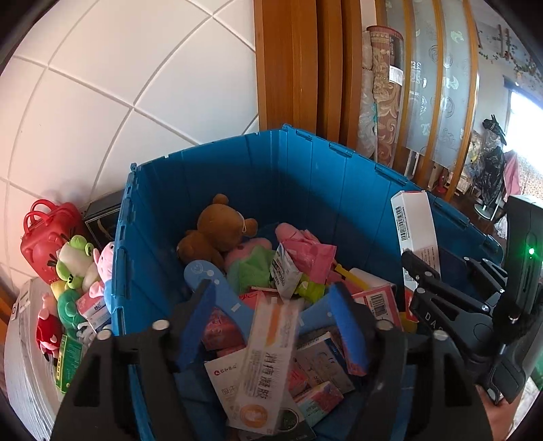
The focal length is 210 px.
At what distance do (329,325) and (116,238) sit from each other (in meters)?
0.296

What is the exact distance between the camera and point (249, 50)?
1.758ft

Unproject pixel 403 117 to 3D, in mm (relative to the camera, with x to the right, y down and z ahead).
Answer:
(781, -658, 916)

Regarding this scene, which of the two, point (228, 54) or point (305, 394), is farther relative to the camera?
point (228, 54)

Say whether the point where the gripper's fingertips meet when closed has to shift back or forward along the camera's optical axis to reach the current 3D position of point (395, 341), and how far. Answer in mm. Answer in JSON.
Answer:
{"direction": "back", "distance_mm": 68}

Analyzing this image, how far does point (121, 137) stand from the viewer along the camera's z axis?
49.2cm

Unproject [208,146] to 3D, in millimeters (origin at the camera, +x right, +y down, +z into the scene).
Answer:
(-143, -190, 438)

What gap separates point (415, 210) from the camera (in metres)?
0.171

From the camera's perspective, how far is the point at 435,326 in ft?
0.302

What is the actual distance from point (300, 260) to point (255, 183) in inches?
10.36

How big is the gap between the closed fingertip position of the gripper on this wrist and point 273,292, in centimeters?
26.0

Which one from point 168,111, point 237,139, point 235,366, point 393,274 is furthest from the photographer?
point 168,111

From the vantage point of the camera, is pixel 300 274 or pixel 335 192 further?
pixel 335 192

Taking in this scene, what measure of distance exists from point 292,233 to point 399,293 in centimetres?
27.0

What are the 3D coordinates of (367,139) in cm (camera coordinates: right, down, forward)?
(46.7, -43.1, 86.2)

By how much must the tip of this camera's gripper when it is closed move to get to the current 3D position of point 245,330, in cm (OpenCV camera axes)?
(-3.3, 9.8, 12.0)

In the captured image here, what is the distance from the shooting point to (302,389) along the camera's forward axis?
0.233 metres

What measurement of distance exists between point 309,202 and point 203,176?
25.8cm

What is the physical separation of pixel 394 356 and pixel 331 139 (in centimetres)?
86.8

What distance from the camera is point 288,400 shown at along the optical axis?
0.528ft

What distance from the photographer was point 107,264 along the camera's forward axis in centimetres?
33.7

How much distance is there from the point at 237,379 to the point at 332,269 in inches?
9.30

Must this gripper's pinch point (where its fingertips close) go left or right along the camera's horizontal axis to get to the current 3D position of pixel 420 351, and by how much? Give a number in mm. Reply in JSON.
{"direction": "right", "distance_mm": 60}

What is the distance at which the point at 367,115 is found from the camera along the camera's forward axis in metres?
0.808

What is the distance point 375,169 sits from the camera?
0.984 feet

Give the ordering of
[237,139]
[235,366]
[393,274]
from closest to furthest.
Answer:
[235,366] < [393,274] < [237,139]

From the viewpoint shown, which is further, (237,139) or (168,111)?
(168,111)
